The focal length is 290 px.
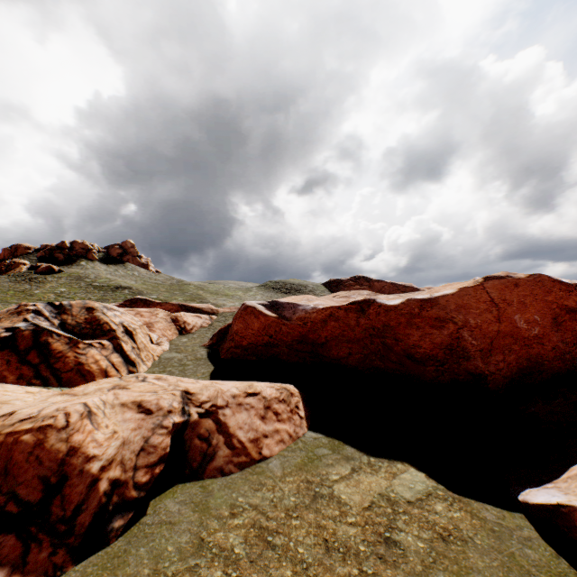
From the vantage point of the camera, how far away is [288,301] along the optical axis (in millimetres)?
26219

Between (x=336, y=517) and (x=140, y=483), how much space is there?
24.8 feet

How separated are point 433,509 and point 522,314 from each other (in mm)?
15993

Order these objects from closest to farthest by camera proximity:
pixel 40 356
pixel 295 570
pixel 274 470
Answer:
pixel 295 570 < pixel 274 470 < pixel 40 356

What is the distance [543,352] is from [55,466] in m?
29.1

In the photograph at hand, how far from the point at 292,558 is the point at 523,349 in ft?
69.9

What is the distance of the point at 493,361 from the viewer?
2125 centimetres

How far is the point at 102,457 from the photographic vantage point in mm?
10281

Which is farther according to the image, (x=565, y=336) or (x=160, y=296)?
(x=160, y=296)

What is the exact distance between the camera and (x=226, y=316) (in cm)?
4141

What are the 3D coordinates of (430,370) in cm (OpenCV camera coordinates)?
(1104, 642, 2244)

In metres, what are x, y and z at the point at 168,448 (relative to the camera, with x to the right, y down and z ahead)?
(-5.01, 6.66, 12.02)

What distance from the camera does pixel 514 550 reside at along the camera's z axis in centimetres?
1012

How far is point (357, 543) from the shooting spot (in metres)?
10.2

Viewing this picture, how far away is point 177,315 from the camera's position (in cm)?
3594

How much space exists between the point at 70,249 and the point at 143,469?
71750 millimetres

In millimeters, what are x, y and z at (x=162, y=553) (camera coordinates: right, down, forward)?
(-4039, 8498, 9266)

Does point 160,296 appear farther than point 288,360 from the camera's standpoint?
Yes

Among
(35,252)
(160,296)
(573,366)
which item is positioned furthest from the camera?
(35,252)

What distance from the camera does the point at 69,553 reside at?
28.5 feet

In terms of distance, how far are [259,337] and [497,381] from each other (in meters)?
19.0

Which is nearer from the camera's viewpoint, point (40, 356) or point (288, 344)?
point (40, 356)

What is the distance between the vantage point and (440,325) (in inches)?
816
